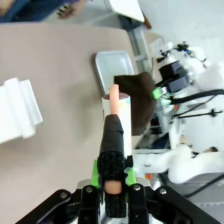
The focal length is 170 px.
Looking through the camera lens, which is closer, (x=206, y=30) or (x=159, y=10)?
(x=206, y=30)

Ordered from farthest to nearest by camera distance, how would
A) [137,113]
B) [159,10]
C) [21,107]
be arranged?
[159,10] > [137,113] > [21,107]

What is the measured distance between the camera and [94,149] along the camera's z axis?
0.568 meters

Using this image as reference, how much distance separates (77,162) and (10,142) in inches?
8.88

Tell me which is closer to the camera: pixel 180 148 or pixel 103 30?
pixel 103 30

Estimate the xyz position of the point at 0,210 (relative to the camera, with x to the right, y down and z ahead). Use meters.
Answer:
(-0.237, 0.214, 0.265)

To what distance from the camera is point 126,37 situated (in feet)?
2.996

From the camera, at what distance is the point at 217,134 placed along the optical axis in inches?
128.85

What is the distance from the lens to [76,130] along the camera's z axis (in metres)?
0.505

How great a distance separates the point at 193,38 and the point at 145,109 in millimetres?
3436

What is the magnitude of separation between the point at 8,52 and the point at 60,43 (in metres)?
0.182

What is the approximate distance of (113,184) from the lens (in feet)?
0.384

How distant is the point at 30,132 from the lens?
0.914 ft

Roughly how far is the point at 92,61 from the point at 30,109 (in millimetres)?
359

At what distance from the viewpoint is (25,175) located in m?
0.339

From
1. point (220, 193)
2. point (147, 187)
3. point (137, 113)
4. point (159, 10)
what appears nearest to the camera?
point (147, 187)

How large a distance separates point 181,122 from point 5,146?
2710mm

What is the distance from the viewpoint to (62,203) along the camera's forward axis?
8.8 cm

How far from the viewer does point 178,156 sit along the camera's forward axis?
0.852 meters

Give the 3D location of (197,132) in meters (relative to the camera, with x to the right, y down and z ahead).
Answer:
(1.944, 0.461, 3.514)

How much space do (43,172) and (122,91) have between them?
292 millimetres

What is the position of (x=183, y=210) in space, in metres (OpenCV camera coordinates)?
(0.041, 0.054, 0.077)

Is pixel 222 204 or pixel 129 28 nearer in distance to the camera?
pixel 222 204
